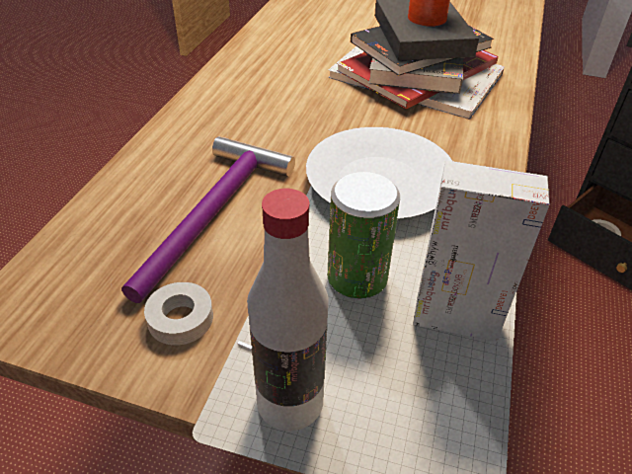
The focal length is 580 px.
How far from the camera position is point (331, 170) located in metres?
0.762

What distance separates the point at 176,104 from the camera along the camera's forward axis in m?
0.891

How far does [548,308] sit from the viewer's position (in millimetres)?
1720

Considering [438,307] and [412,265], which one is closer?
[438,307]

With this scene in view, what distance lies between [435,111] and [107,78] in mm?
2175

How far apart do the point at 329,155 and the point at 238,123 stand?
164 millimetres

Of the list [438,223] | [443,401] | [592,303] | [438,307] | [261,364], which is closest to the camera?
[261,364]

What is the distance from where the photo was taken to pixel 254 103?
897mm

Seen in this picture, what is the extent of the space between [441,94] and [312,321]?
0.593m

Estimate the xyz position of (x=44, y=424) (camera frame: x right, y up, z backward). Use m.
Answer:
(-0.661, -0.456, -1.425)

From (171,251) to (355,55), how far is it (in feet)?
1.657

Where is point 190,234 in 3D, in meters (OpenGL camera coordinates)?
(-0.141, 0.003, -0.652)

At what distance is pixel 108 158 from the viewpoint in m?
2.221

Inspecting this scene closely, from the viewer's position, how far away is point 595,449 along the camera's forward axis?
4.599 feet

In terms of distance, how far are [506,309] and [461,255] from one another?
7.8 cm

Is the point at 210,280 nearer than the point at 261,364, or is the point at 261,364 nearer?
the point at 261,364

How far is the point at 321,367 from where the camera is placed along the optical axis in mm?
465

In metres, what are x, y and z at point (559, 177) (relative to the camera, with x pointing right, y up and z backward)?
(0.911, 0.224, -2.186)

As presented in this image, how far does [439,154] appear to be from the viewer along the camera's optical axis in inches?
30.24

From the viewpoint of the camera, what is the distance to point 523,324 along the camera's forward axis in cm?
167.5

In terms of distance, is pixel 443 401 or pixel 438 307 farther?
pixel 438 307

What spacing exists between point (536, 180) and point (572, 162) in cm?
197.0

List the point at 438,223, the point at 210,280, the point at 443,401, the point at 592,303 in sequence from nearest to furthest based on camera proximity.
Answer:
the point at 438,223
the point at 443,401
the point at 210,280
the point at 592,303
